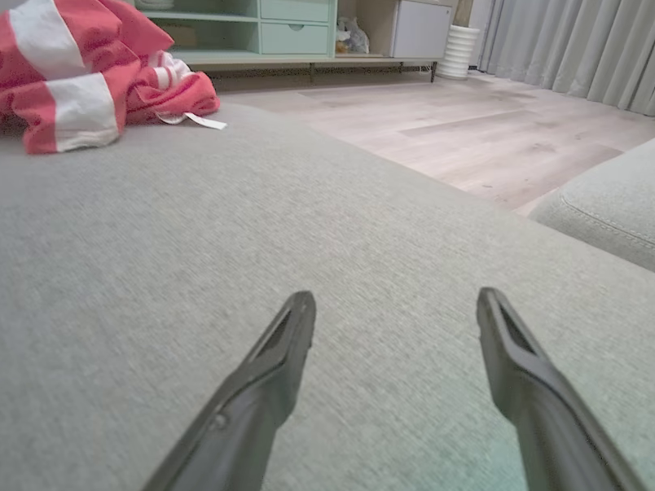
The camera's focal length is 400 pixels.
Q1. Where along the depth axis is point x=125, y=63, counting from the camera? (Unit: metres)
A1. 0.361 m

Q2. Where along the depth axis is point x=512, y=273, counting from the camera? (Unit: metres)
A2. 0.199 m

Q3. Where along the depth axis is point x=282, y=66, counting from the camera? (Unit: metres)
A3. 2.592 m

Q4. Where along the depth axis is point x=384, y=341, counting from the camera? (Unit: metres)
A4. 0.152 m

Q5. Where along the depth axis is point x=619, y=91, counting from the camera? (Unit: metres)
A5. 2.795 m

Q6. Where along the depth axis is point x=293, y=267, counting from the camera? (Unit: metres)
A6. 0.194 m

